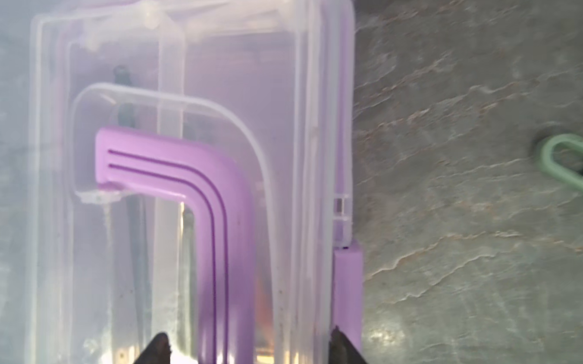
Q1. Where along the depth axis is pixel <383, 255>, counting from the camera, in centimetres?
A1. 20.4 centimetres

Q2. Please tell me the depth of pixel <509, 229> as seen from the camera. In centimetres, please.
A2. 19.9 centimetres

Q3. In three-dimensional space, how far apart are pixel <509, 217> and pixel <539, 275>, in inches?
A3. 1.4 inches

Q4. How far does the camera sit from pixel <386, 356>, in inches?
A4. 8.1 inches

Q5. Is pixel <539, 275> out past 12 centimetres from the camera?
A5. Yes

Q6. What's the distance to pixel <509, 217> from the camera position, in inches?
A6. 7.8 inches

